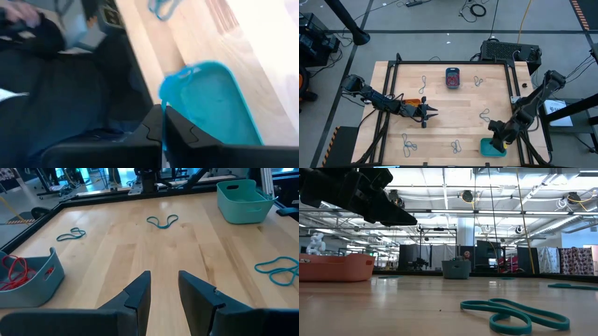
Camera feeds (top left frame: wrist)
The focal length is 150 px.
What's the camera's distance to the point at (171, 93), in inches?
9.5 in
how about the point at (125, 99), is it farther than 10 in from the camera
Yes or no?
Yes
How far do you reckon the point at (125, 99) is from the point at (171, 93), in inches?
20.5 in
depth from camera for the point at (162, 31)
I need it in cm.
27.9 cm
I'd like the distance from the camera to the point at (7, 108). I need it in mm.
508 mm
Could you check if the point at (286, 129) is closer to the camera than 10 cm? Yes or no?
No
